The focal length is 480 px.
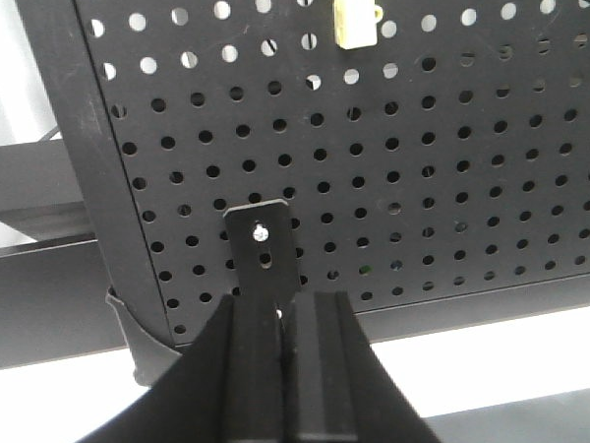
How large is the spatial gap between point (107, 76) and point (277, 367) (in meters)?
0.149

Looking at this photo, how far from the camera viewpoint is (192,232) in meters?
0.219

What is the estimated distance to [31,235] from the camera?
0.277 meters

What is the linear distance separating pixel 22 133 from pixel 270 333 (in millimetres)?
968

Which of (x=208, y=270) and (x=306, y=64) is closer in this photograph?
(x=306, y=64)

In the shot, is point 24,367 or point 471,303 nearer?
point 471,303

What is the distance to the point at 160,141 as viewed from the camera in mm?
198

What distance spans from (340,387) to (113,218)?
0.159 meters

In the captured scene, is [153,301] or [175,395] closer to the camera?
[175,395]

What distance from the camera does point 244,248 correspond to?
0.223m

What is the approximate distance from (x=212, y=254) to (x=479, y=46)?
0.144 metres

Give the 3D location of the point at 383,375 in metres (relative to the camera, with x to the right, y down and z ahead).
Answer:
(0.015, 0.026, 0.084)

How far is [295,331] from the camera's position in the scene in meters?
0.094

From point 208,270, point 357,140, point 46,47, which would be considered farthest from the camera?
point 208,270

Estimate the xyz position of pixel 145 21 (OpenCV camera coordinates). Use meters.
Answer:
(-0.056, -0.075, 0.179)

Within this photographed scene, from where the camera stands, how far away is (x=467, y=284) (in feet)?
0.817

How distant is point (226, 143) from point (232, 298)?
109 mm

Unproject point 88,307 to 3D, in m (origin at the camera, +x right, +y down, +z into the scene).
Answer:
(-0.113, 0.047, 0.265)

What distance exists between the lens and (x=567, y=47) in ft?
0.653

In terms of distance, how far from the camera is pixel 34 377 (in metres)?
0.272

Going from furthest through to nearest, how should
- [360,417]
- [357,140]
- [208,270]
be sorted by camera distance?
1. [208,270]
2. [357,140]
3. [360,417]

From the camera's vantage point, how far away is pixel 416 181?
0.219 meters
